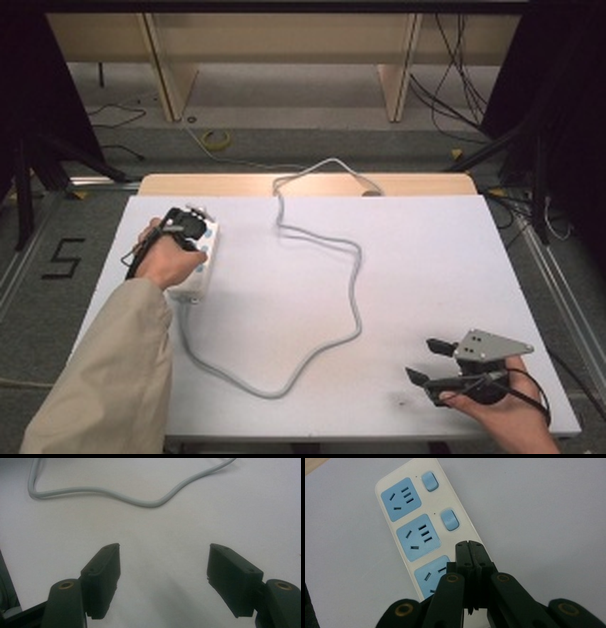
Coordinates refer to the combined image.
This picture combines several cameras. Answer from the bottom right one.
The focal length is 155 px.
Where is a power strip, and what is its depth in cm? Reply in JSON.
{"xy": [422, 522], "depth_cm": 14.0}
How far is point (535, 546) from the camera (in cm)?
14.6
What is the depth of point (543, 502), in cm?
14.9
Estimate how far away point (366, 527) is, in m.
0.18
